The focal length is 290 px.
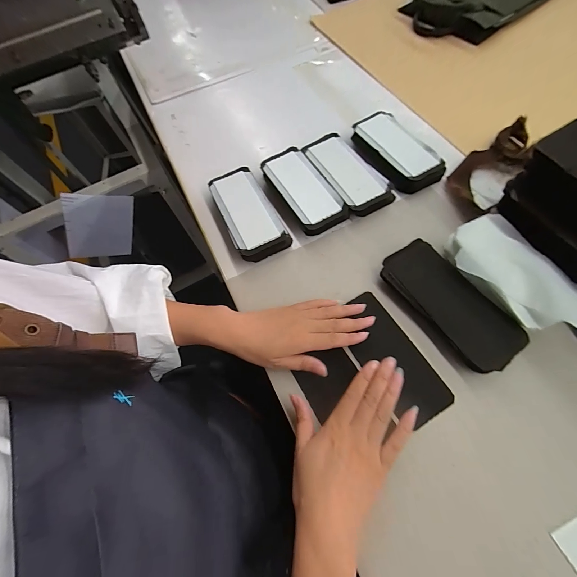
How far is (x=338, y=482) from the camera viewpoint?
0.875ft

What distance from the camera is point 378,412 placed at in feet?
0.989

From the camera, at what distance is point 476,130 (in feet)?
2.488

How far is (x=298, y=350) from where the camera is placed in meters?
0.337

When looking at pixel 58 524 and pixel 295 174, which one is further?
pixel 295 174

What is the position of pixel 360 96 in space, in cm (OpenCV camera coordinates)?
(16.4, -43.9, 65.6)

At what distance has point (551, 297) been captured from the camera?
320mm

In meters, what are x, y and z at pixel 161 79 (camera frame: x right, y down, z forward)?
(-0.287, -0.472, 0.651)

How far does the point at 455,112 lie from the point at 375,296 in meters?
0.658

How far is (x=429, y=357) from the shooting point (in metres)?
0.354

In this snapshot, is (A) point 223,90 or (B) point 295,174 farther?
(A) point 223,90

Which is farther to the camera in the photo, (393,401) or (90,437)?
(393,401)

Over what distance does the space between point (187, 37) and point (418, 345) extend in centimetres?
113.2

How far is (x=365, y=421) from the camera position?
0.974 feet

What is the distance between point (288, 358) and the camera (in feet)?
1.110

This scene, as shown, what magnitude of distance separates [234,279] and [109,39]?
0.526 metres

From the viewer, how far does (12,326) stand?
0.206m

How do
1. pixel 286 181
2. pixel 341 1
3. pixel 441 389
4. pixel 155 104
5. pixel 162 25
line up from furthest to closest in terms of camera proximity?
pixel 162 25 > pixel 341 1 > pixel 155 104 > pixel 286 181 > pixel 441 389

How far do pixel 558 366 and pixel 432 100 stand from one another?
0.694 meters

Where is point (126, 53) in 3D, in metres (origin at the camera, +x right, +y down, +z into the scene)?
(-0.350, -0.507, 0.620)

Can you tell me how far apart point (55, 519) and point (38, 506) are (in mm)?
11

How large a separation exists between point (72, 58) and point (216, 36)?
0.562 meters

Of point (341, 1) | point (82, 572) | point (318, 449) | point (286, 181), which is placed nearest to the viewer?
point (82, 572)
